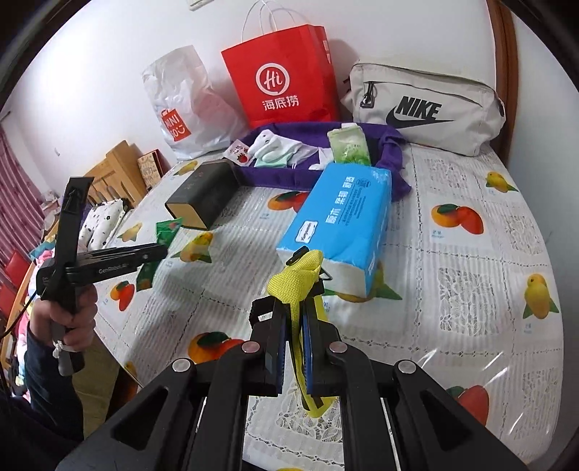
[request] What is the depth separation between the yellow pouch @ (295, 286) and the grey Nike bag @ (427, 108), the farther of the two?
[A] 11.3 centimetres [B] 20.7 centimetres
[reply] B
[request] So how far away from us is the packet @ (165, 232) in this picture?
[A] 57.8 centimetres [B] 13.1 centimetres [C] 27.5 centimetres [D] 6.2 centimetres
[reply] C
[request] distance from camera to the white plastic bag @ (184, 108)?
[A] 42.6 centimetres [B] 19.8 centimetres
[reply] A
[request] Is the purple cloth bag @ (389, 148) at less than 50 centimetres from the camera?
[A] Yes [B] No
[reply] A
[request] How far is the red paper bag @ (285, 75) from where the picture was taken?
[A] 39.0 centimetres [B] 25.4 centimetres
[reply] A
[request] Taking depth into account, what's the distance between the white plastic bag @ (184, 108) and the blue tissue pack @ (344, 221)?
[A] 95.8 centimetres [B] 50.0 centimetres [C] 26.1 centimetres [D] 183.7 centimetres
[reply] B
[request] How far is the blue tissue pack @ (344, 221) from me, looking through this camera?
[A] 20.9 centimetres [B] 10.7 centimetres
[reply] A
